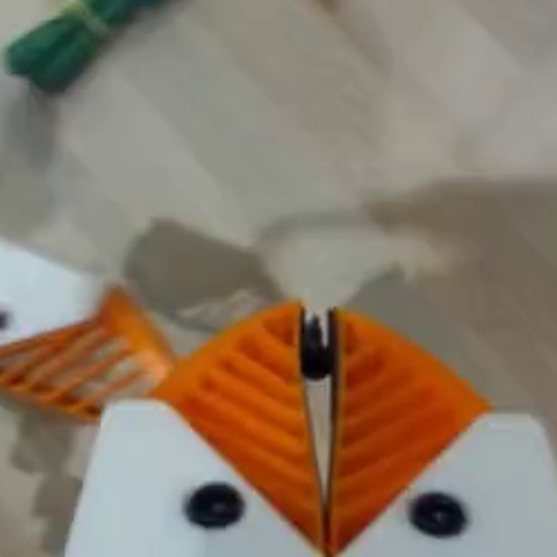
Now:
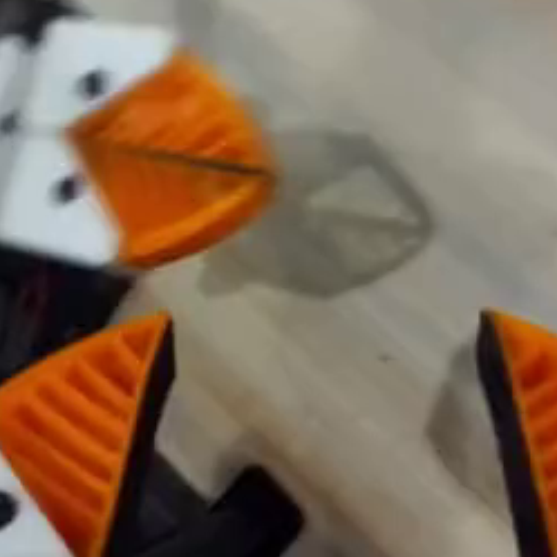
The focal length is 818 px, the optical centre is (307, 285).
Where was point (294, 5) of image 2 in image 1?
[167, 176]
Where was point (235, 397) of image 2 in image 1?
out of view
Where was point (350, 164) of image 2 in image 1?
hidden
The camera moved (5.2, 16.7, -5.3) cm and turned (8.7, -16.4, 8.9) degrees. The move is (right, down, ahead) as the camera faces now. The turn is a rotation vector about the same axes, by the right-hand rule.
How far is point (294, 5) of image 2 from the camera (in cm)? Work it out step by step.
Same point in image 1: (167, 176)
Lens distortion: small
Without the rotation = (167, 176) rotated by (-8.7, 16.4, -8.9) degrees = (397, 306)
Parallax in y = 306 - 5 = 301 px
Pixels from centre = 306 - 285 = 21 px
Depth = (focal length * move down - pixels from centre * move ahead) / parallax = (818 * 16.7 - 21 * (-5.3)) / 301 = (13660.6 - (-111.3)) / 301 = 13771.9 / 301 = 45.8 cm
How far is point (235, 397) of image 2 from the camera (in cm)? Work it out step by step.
Same point in image 1: out of view, so can't triangulate
Depth: about 47.1 cm
